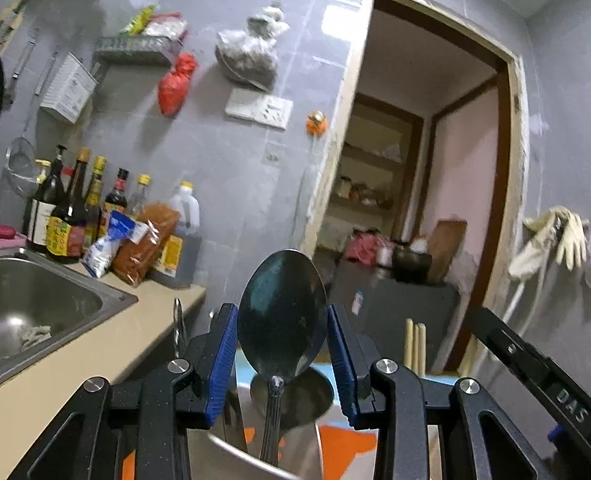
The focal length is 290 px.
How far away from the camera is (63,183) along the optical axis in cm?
53.3

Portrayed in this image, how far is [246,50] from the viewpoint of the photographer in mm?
618

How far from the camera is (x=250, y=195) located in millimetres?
734

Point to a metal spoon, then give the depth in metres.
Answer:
[283,311], 0.118 metres

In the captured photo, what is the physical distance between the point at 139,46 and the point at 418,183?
1950 mm

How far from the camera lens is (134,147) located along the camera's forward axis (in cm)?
69.5

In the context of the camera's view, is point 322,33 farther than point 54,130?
Yes

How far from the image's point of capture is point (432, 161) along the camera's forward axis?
1866mm

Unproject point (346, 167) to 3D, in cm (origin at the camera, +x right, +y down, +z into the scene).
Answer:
(39.4, -55.2, 212.9)

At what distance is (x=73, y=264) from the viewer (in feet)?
1.694

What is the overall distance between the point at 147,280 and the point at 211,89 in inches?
21.30

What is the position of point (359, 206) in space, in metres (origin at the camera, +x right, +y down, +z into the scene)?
(0.479, -0.250, 2.108)

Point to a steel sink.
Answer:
[11,311]

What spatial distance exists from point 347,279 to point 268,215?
80.9 centimetres

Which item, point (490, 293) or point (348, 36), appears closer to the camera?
point (348, 36)

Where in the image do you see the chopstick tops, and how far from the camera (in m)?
[414,343], 0.158 m

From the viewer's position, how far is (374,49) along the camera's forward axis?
166.4 cm

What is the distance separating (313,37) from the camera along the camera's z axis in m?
0.724

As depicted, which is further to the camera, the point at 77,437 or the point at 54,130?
the point at 54,130

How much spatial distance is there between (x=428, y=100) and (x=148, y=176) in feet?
7.202
